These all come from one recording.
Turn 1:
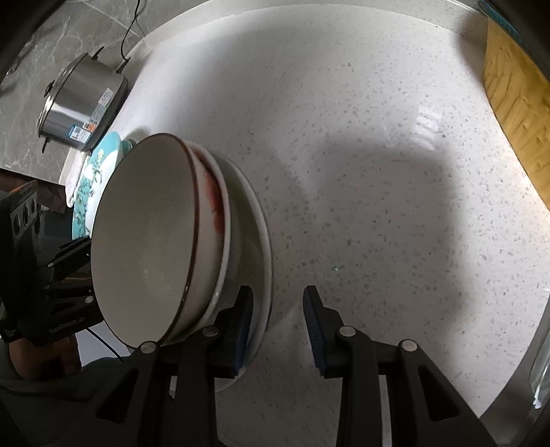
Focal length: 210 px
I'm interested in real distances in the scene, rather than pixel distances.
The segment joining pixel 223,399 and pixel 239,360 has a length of 12.4 cm.
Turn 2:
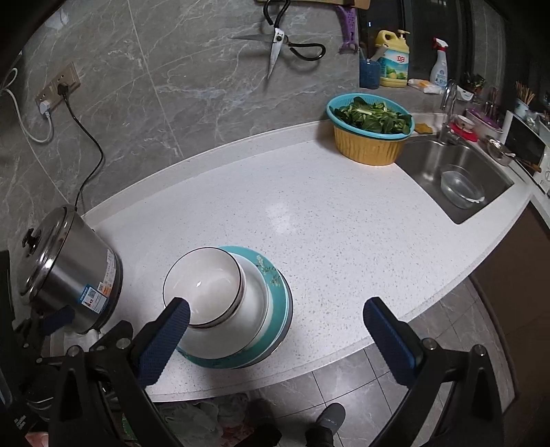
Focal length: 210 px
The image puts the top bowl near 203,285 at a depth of 27.8 cm.
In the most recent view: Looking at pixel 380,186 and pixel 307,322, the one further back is pixel 380,186.
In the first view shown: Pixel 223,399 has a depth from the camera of 14.4 cm.
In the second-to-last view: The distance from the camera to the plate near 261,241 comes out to 13.7 cm.
